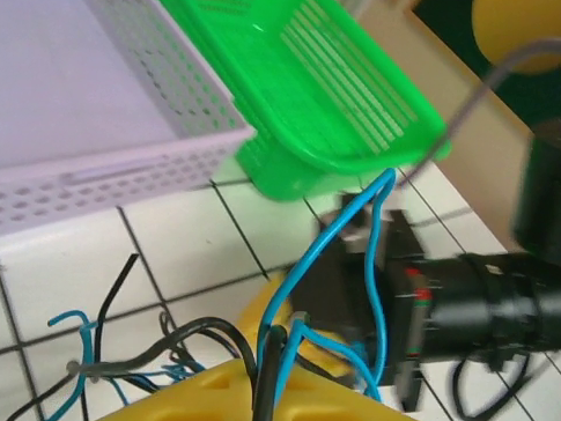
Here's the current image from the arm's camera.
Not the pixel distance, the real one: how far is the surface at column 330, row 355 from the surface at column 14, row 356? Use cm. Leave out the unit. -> 18.8
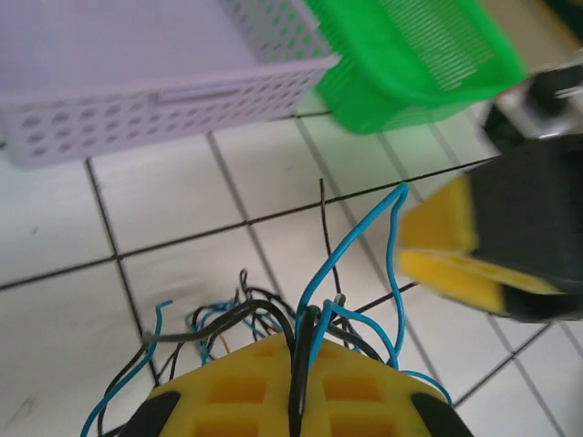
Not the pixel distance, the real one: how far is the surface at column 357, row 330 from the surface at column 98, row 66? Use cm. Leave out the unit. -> 30.6
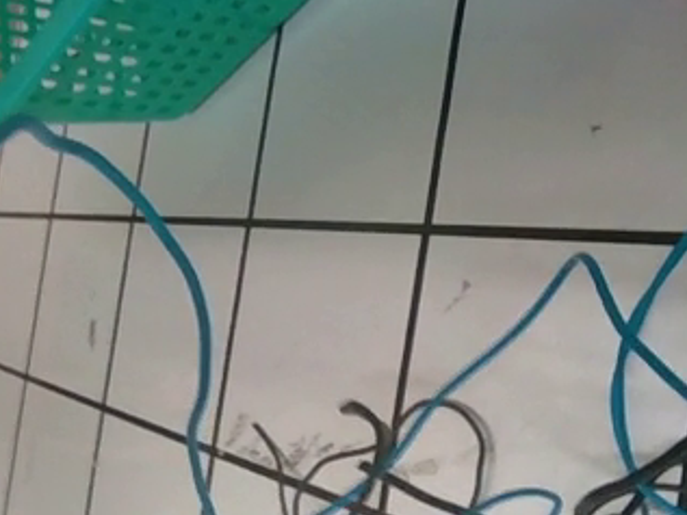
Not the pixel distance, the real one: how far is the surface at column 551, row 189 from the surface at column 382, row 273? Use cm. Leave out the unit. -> 7.1
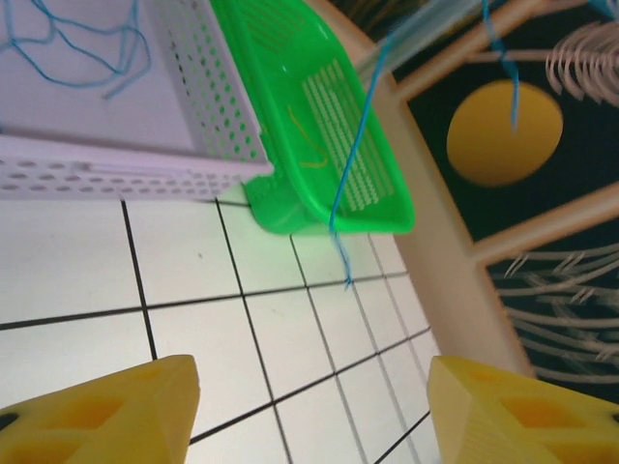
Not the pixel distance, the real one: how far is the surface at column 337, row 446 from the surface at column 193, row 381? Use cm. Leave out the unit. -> 33.2
